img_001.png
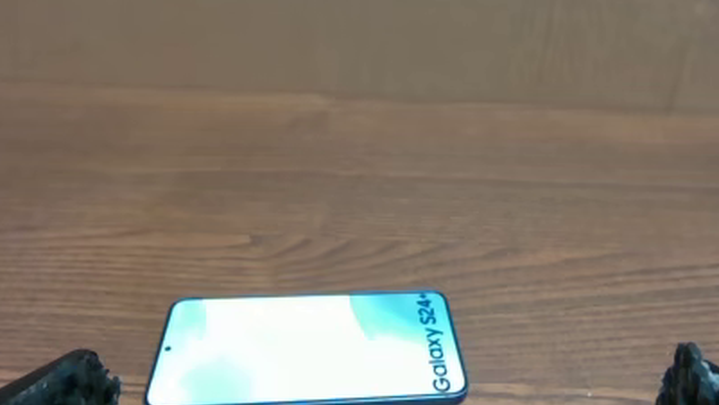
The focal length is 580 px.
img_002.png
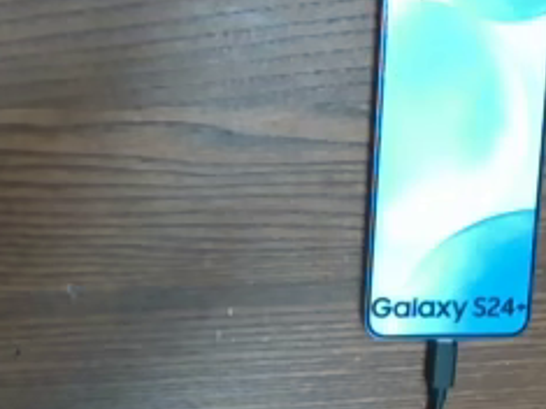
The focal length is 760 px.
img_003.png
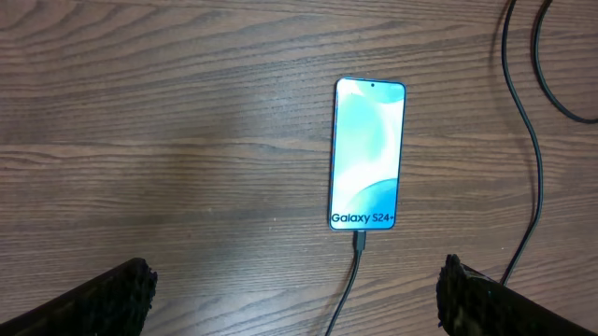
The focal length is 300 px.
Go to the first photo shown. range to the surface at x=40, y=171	476 millimetres
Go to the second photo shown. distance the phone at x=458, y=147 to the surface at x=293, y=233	78 millimetres
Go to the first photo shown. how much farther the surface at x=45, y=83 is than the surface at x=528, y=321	285 millimetres
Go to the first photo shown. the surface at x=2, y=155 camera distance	498 millimetres
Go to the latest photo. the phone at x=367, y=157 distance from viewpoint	318 millimetres
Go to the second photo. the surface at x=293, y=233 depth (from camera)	318 millimetres
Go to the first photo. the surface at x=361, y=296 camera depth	343 millimetres
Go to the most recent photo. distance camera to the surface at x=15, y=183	268 millimetres
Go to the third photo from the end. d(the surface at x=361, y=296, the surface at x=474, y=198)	150 millimetres
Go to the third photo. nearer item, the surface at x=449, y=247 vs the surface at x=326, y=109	the surface at x=326, y=109
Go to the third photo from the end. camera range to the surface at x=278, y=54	596 millimetres
